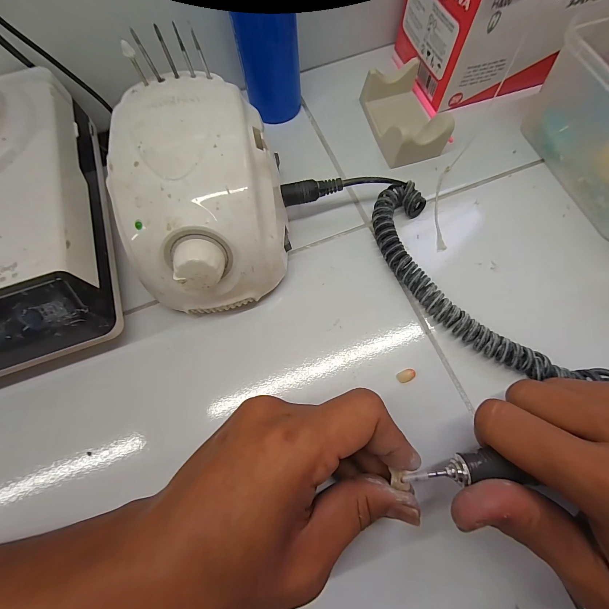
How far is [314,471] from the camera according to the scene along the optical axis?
118mm

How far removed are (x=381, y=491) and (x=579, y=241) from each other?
0.800 feet

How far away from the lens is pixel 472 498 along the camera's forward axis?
131 mm

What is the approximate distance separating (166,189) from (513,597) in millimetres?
294

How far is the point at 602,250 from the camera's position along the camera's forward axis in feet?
0.745

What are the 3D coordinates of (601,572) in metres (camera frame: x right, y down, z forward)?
(0.119, 0.108, 0.118)

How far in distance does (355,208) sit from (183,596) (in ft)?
0.824

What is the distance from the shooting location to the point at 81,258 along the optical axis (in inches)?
7.10

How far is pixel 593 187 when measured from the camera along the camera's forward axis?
21.6cm

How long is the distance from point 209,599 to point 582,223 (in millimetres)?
330

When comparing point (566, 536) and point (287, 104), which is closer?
point (566, 536)

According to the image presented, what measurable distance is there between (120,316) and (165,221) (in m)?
0.081

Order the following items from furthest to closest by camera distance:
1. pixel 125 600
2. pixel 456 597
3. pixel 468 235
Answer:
pixel 468 235
pixel 456 597
pixel 125 600

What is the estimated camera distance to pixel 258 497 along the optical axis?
0.367 ft

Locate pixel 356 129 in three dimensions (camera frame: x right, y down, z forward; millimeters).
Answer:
(49, -166, 277)

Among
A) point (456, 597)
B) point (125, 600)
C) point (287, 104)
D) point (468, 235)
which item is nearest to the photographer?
point (125, 600)

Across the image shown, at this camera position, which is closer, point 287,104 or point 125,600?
point 125,600

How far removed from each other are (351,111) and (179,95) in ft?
0.562

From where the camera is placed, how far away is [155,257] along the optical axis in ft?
0.566

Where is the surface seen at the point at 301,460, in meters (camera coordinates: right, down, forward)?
(-0.001, 0.062, 0.116)

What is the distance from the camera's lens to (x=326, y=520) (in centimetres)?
13.5

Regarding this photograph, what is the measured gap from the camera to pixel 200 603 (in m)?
0.109

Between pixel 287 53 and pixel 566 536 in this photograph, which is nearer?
pixel 566 536
